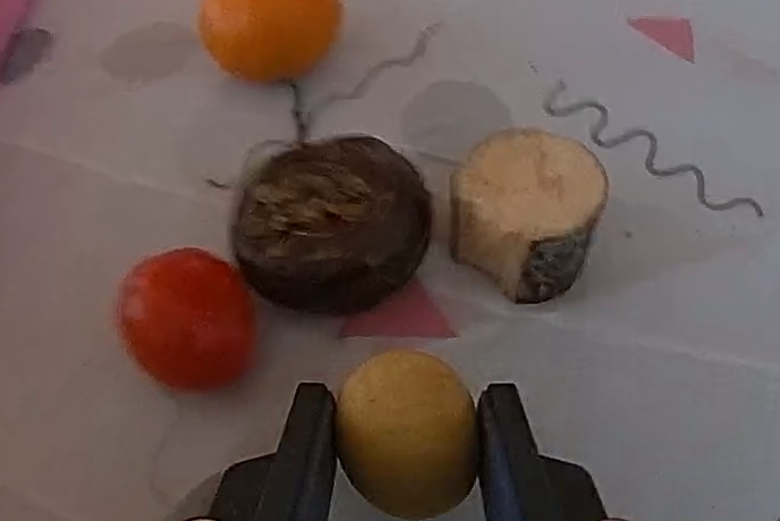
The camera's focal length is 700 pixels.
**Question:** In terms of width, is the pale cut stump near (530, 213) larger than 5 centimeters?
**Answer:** no

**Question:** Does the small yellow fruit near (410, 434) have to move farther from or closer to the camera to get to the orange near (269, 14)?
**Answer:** farther

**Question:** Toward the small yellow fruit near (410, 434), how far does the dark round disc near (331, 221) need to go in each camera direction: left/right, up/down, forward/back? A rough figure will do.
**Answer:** right by 2 centimeters; down by 3 centimeters; back by 4 centimeters

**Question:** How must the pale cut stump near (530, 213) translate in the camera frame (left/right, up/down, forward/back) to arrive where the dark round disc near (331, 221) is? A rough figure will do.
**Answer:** left by 4 centimeters; down by 0 centimeters; forward by 0 centimeters

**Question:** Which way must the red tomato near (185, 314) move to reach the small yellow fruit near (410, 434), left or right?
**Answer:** right

